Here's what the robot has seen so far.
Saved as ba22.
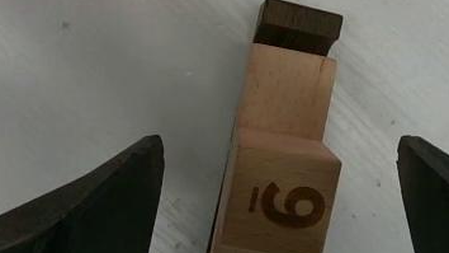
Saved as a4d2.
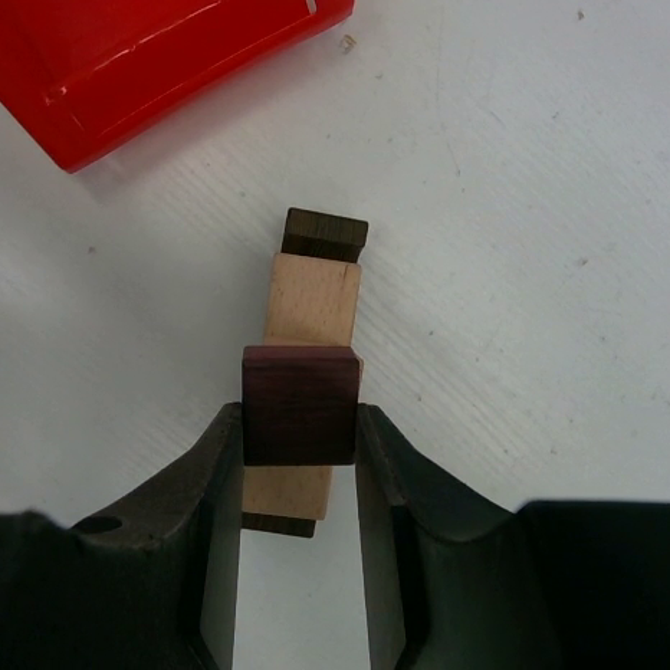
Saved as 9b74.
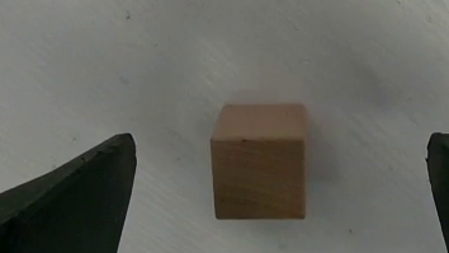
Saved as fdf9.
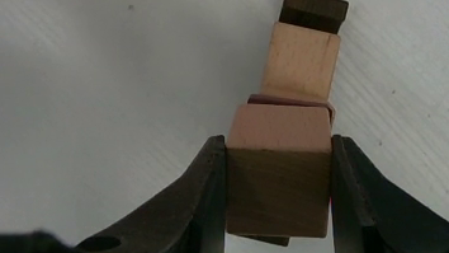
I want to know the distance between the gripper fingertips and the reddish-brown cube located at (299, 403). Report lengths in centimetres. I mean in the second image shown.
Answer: Looks like 0.4 centimetres.
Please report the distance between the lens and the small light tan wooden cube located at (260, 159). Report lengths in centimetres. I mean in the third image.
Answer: Depth: 15.1 centimetres.
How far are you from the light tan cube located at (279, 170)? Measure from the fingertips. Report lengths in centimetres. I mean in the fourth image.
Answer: About 2.1 centimetres.
